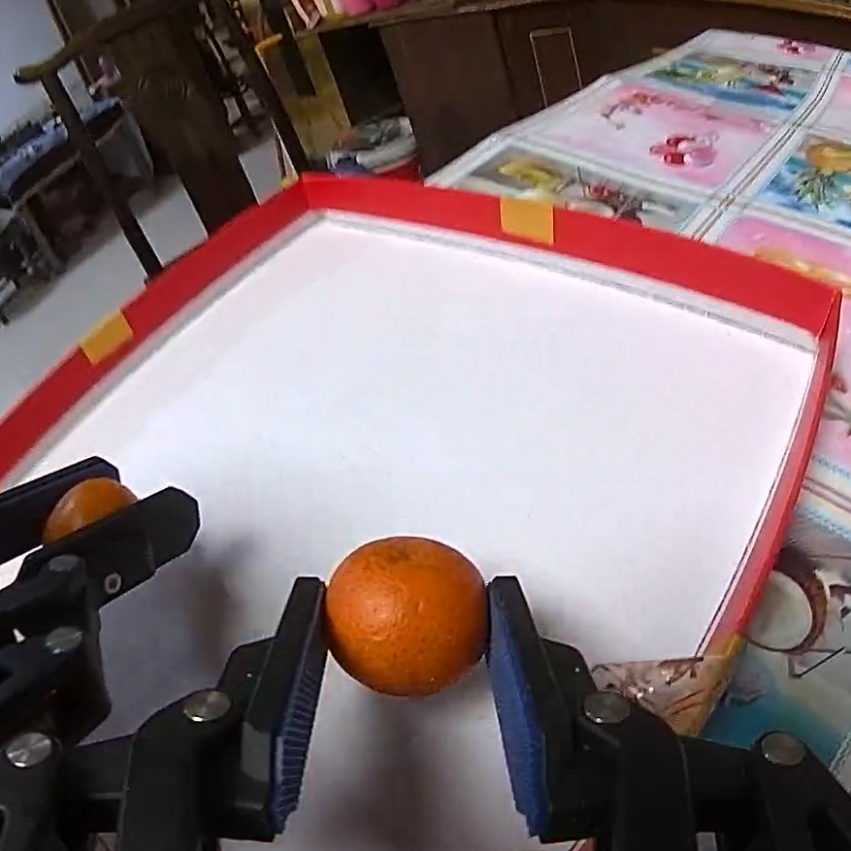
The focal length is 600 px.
Bucketing x into two bins where bin 0 is the left half, which does the part of the shallow red-rimmed tray at pixel (578, 399) fall in, column 0 or column 1?

Column 1.

Would the shallow red-rimmed tray at pixel (578, 399) be cut away before the middle if you cropped the photo bit by bit from its left side?

No.

